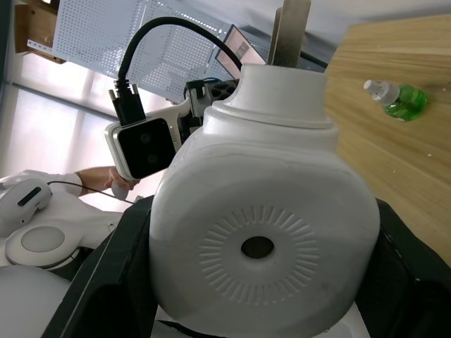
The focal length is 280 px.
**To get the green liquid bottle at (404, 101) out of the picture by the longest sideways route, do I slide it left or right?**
left

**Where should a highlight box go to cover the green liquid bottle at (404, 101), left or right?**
right

